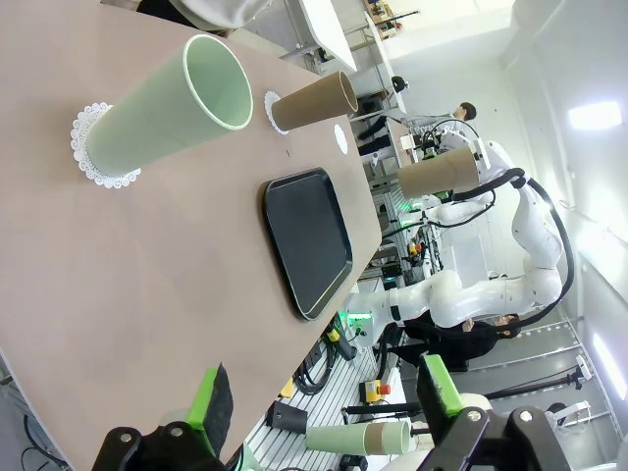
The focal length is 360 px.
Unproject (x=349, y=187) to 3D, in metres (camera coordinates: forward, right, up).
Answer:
(1.033, 0.103, 0.148)

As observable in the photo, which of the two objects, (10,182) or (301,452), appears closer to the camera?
(10,182)

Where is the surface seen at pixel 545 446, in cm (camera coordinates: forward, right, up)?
(6.6, 5.9, -5.4)

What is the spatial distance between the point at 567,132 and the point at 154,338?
12.645ft

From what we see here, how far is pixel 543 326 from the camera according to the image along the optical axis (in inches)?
134.84

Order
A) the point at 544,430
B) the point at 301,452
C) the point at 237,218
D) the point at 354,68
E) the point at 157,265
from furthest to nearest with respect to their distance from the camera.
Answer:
the point at 354,68 → the point at 301,452 → the point at 237,218 → the point at 157,265 → the point at 544,430

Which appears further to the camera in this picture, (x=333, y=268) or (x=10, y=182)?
(x=333, y=268)

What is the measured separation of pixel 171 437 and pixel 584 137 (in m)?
3.570

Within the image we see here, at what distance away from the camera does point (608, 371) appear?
226.0 centimetres

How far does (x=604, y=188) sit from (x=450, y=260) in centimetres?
155.5

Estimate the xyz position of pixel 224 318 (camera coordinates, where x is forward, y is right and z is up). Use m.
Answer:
(0.443, -0.117, -0.103)

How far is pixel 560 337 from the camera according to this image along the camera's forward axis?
10.427ft

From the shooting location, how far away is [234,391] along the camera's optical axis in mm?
423

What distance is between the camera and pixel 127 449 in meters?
0.076

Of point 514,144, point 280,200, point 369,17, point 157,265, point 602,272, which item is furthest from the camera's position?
point 514,144

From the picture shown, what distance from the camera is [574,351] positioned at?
2.987m

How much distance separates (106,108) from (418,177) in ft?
1.923

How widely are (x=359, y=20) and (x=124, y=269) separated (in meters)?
4.331

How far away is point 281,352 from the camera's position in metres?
0.541

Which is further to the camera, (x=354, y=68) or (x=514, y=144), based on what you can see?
(x=514, y=144)

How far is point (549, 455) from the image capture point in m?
0.062

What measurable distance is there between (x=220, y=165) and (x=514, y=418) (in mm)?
488

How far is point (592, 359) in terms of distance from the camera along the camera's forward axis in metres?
2.670
